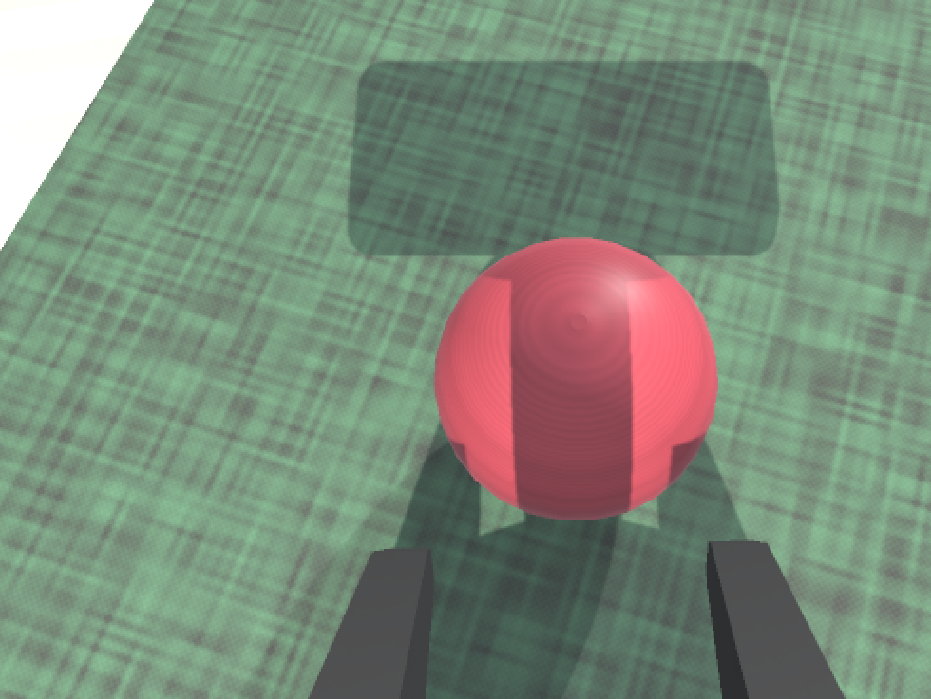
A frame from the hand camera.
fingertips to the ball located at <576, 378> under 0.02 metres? no
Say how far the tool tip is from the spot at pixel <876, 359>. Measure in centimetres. 9.2 centimetres
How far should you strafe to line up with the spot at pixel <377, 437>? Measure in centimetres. left: 3.1 centimetres
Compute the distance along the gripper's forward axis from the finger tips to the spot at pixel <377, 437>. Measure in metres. 0.057 metres
